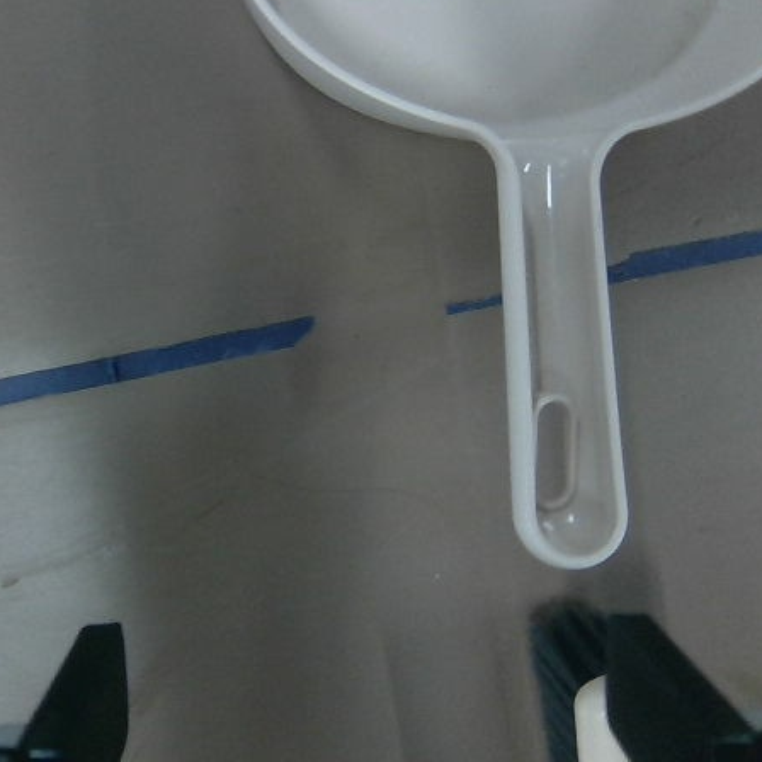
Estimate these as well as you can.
<question>Must the jaws be moved left so they line up with the white dustpan at (x=567, y=509)? Format: JSON</question>
<answer>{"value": false}</answer>
<question>Suppose you drive the end effector forward by 4cm. Would you still come up short of the white dustpan at (x=567, y=509)? Format: JSON</question>
<answer>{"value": true}</answer>
<question>by how far is the white dustpan at (x=567, y=509) above or below the gripper axis in the wrist cam image
I need it in cm. Format: JSON Positive means up.</question>
<answer>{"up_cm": 0.5}</answer>
